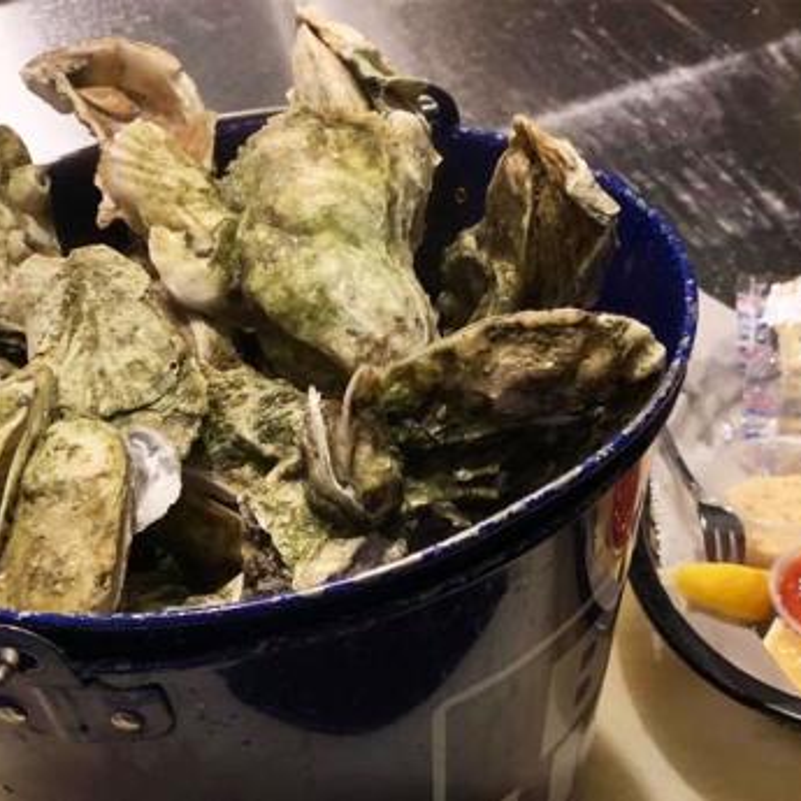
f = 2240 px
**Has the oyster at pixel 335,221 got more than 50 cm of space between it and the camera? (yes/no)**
yes

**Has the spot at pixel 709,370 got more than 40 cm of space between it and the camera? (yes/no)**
yes

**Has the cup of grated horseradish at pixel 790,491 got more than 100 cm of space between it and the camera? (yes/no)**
no

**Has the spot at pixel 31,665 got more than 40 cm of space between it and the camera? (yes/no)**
yes

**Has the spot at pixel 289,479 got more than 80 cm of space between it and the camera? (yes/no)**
no

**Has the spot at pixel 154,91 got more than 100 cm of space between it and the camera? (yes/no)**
no

